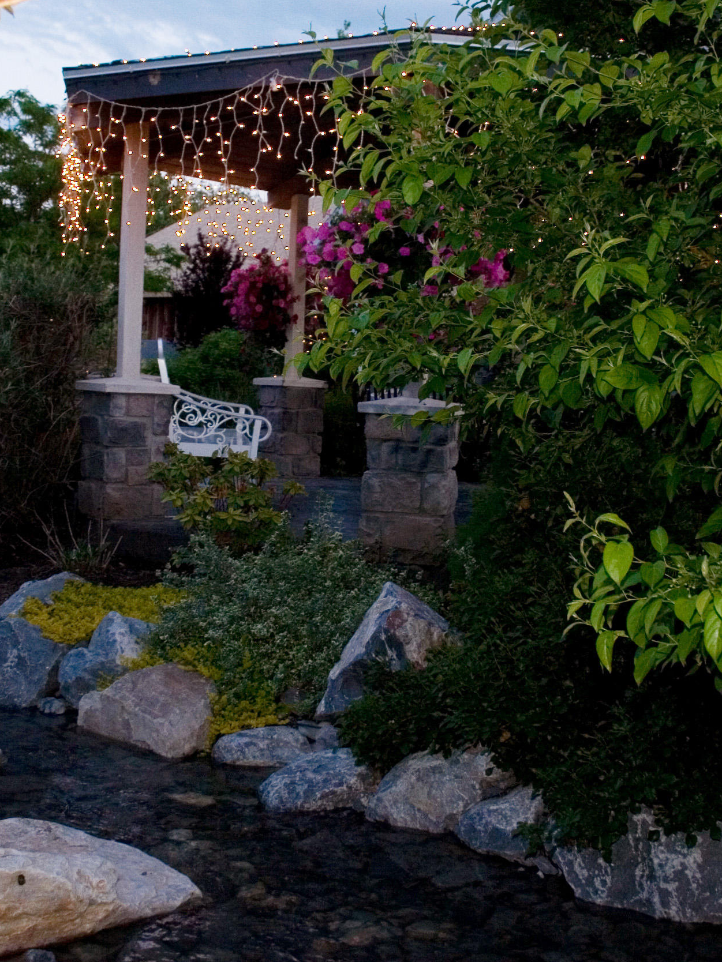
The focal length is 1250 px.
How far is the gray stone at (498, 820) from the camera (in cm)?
457.0
